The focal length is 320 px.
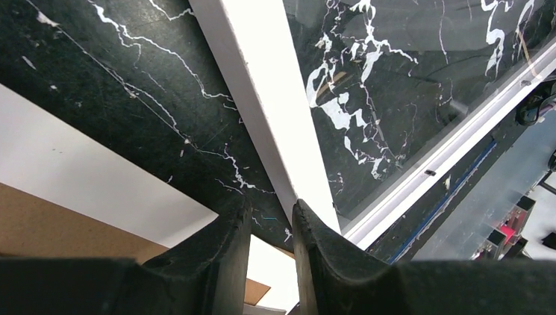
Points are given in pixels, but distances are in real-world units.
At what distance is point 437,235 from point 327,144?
0.330 m

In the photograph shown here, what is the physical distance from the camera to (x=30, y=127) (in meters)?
0.091

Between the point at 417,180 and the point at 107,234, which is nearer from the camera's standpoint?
the point at 107,234

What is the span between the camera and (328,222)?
17.9 centimetres

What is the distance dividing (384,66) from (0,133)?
0.570ft

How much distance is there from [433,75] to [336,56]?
0.337 feet

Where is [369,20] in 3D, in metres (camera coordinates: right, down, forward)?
(0.045, -0.067, 0.159)

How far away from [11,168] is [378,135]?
190mm

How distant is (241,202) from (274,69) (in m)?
0.056

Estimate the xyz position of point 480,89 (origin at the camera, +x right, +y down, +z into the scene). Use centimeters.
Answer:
(17.5, -5.9, 28.0)

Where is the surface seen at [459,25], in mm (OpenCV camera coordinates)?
(118, -86, 211)

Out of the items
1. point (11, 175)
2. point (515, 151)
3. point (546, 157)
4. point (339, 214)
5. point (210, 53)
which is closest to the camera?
point (11, 175)

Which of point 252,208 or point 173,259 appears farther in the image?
point 252,208

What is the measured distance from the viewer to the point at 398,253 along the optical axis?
0.370 m

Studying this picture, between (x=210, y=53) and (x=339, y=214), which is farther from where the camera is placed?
(x=339, y=214)

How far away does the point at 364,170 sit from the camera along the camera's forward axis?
226 mm

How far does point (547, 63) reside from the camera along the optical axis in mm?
285

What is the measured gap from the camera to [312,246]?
0.285ft

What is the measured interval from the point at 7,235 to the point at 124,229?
0.036m

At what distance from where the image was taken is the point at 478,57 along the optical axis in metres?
0.249

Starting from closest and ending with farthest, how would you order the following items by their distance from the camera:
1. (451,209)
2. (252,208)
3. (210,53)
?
(210,53)
(252,208)
(451,209)

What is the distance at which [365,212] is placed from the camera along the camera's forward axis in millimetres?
225

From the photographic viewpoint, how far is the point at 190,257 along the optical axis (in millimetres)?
78
